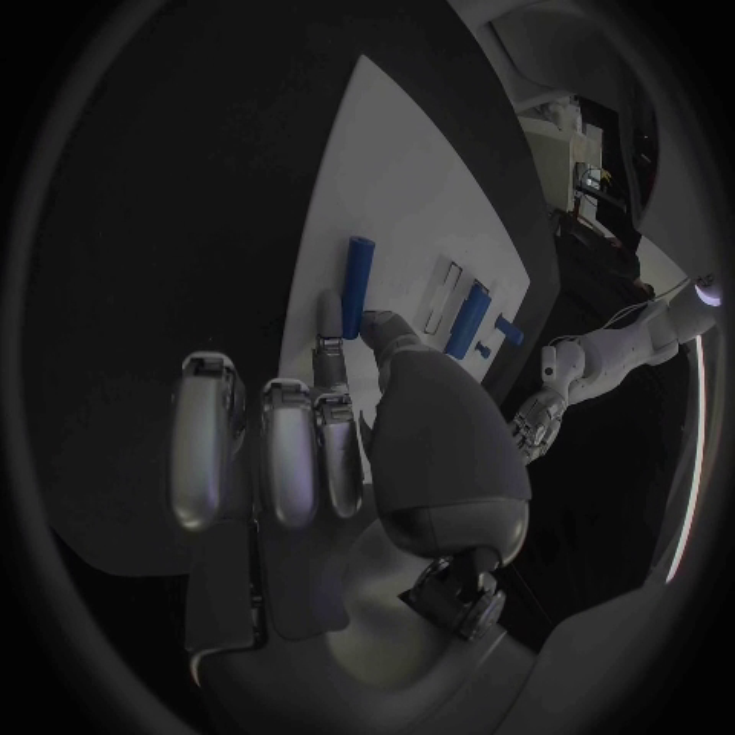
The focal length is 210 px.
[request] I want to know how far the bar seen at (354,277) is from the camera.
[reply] 11.3 centimeters.
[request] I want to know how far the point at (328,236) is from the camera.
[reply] 10.8 centimeters.
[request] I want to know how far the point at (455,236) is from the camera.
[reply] 15.5 centimeters.
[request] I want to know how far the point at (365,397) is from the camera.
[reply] 18.6 centimeters.
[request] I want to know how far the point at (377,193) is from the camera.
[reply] 10.8 centimeters.
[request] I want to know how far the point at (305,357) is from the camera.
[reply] 13.7 centimeters.
